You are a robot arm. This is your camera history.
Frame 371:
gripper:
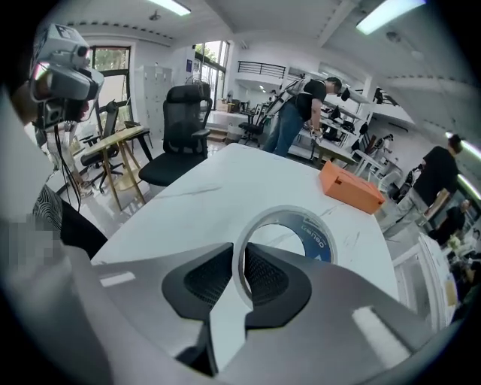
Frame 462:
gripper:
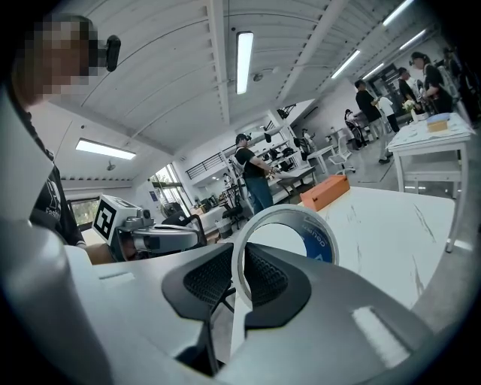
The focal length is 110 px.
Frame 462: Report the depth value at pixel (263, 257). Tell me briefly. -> About 0.07 m.
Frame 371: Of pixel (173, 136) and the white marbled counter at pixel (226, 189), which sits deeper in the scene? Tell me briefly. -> Probably pixel (173, 136).
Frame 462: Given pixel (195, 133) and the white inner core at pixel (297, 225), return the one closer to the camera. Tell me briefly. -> That would be the white inner core at pixel (297, 225).
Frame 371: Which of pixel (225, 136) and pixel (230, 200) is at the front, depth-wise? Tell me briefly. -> Pixel (230, 200) is nearer.
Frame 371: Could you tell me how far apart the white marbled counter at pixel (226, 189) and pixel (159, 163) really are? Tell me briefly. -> Just about 0.93 m.
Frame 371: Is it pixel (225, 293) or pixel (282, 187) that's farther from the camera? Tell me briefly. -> Pixel (282, 187).
